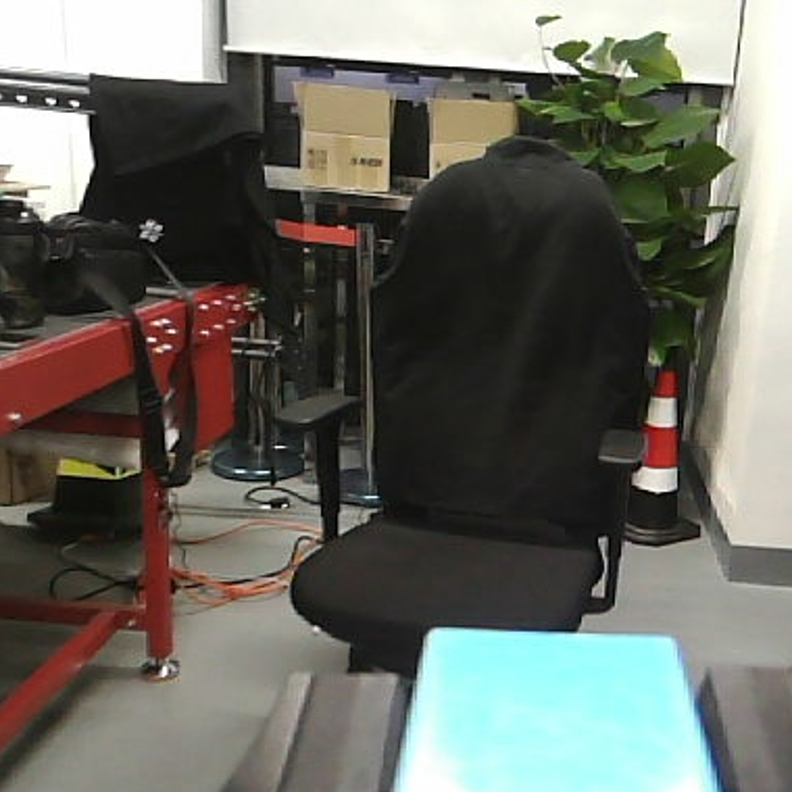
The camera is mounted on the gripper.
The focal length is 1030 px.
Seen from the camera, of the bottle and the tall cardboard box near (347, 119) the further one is the tall cardboard box.
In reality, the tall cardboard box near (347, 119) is twenty-four centimetres wide.
